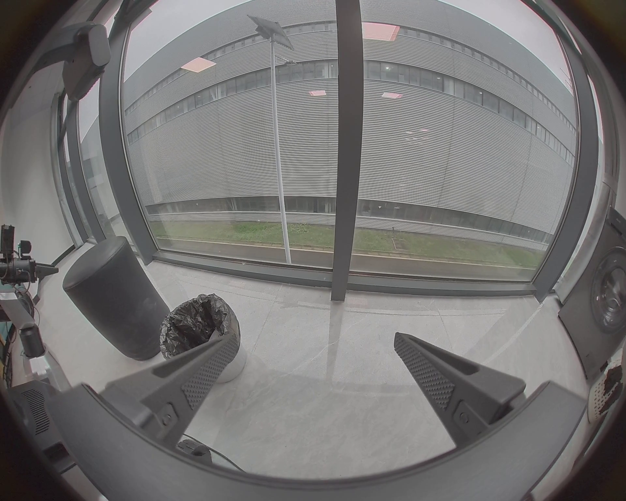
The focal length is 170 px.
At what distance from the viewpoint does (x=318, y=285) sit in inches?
32.45

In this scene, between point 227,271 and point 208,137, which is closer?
point 208,137

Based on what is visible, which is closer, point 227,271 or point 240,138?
point 240,138

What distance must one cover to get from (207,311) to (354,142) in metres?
0.67

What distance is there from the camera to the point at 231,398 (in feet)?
1.33

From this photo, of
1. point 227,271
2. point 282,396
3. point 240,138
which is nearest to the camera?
point 282,396

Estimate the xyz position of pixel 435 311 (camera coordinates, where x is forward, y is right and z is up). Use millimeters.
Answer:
(661, 584, -281)

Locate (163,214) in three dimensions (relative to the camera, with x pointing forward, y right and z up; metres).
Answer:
(0.875, -0.974, 0.242)

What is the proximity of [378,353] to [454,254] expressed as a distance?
0.60 meters

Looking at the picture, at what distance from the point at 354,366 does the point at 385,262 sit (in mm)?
481

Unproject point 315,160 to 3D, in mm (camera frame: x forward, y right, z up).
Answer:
(598, 15, 347)

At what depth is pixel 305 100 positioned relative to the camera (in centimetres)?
48.4

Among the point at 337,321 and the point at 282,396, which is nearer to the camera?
the point at 282,396

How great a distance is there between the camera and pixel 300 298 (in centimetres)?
76.9

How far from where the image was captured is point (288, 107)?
19.77 inches

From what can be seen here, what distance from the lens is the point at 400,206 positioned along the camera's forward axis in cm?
61.9

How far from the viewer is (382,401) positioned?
0.40m

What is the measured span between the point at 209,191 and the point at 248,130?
36.5 centimetres

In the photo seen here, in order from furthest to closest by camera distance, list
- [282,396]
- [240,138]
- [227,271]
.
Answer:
[227,271] → [240,138] → [282,396]

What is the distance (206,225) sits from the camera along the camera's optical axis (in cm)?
85.5

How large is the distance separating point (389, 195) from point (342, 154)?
27.7 centimetres

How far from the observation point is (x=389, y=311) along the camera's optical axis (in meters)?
0.69

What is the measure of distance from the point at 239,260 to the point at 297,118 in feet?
2.55
